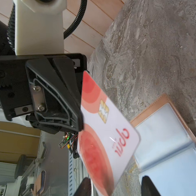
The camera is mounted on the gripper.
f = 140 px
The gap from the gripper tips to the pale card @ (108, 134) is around 0.039 m.
